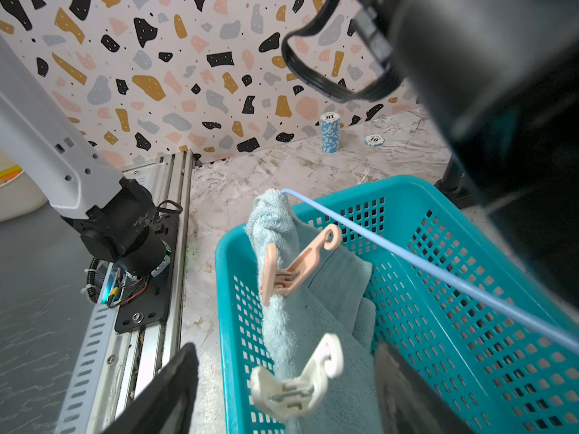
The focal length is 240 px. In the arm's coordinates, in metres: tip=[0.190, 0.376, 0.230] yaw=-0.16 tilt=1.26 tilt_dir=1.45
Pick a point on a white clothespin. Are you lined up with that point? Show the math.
White clothespin: pixel (287, 398)
Where the gripper would land if lowered straight down: (311, 431)
Gap right in the picture ≈ -0.003 m
Gap up in the picture ≈ -0.010 m (measured in the arm's xy plane; from this camera angle, the point appears above the landing spot)
Picture right, in the arm's axes = (cos(yaw), sin(yaw)) = (cos(-0.16), sin(-0.16)) = (0.987, -0.159)
Picture up, in the arm's axes = (-sin(yaw), cos(yaw)) = (0.159, 0.987)
Move = gap right * picture right + gap up * picture up = -0.003 * (0.987, -0.159) + (-0.010) * (0.159, 0.987) = (-0.005, -0.009) m
New position = tip + move = (0.190, 0.376) + (-0.005, -0.009) = (0.185, 0.367) m
Distance to move = sqrt((-0.005)^2 + (-0.009)^2) = 0.010 m
Lined up (within 0.02 m)? 0.010 < 0.02, so yes
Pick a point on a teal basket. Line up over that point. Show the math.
Teal basket: pixel (507, 378)
Where the gripper would land if lowered straight down: (311, 431)
Gap right in the picture ≈ 0.184 m
Gap up in the picture ≈ 0.031 m
Picture right, in the arm's axes = (cos(yaw), sin(yaw)) = (cos(-0.16), sin(-0.16)) = (0.987, -0.159)
Picture up, in the arm's axes = (-sin(yaw), cos(yaw)) = (0.159, 0.987)
Move = gap right * picture right + gap up * picture up = 0.184 * (0.987, -0.159) + 0.031 * (0.159, 0.987) = (0.187, 0.001) m
New position = tip + move = (0.190, 0.376) + (0.187, 0.001) = (0.377, 0.377) m
Distance to move = sqrt(0.187^2 + 0.001^2) = 0.187 m
Lined up before the move (within 0.02 m)? 0.187 >= 0.02, so no
